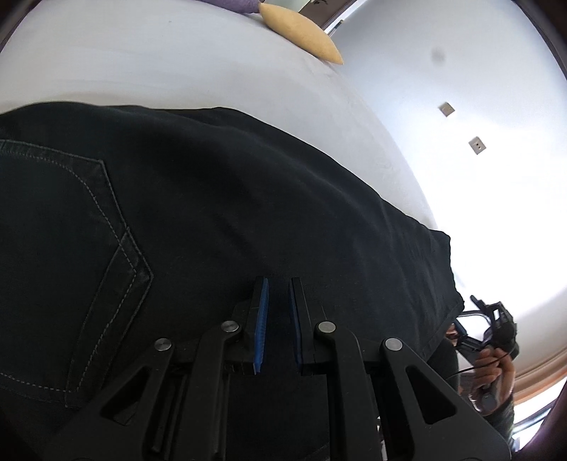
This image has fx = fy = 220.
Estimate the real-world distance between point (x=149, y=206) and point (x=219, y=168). The straight-line distance between point (x=149, y=206) and point (x=219, y=168) is 5.3 centimetres.
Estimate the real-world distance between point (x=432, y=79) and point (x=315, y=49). The straight-line distance between point (x=432, y=79) and point (x=315, y=49) is 132.1 centimetres.
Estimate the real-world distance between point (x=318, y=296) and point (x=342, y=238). The straight-line distance between point (x=318, y=296) and point (x=342, y=238) is 5.7 centimetres.
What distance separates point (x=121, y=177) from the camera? In camera coordinates, point (x=121, y=177) has a depth of 10.4 centimetres.
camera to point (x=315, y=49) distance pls From the viewpoint of this photo, point (x=315, y=49) is 66.2 centimetres away.
